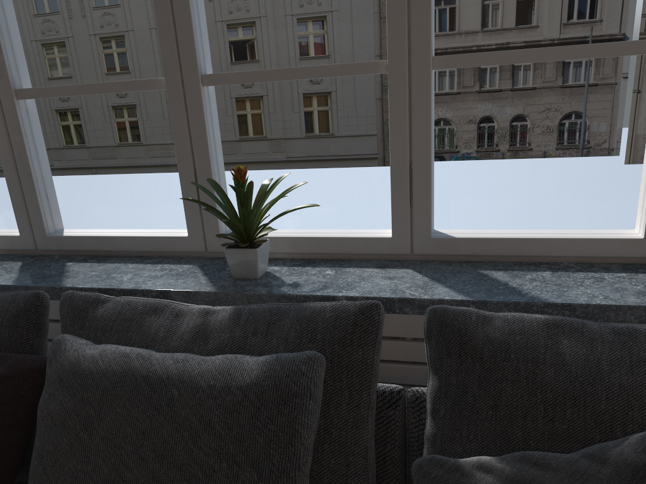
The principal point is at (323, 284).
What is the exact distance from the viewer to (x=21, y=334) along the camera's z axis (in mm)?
1405

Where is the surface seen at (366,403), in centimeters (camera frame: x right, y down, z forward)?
(9, 25, 119)

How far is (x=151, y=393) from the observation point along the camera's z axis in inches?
45.4

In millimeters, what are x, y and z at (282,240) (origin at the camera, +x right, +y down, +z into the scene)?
(-129, -140, 1795)

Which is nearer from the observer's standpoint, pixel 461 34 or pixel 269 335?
pixel 269 335

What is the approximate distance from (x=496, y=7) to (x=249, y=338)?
55623 mm

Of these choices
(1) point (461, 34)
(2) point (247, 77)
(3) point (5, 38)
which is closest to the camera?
(2) point (247, 77)

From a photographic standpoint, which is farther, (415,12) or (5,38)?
(5,38)

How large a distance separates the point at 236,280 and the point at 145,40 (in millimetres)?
62209

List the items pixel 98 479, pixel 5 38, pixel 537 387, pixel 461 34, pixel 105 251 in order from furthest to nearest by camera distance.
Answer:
pixel 461 34 > pixel 5 38 > pixel 105 251 > pixel 98 479 > pixel 537 387

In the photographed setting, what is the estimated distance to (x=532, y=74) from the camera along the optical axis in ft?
161

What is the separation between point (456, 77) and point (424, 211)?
181 feet

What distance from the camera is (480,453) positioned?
1.07m

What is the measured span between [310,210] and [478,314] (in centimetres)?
4873

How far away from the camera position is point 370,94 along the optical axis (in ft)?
177

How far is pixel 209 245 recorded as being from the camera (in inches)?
73.6

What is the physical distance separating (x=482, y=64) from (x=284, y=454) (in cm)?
112

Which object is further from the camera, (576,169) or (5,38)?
(576,169)

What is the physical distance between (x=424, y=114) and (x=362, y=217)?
4620cm

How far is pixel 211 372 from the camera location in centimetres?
115

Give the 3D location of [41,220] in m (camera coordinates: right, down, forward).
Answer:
(-1.01, -0.23, 2.01)

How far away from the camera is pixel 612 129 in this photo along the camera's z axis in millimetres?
47044

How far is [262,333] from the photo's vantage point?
1244 mm
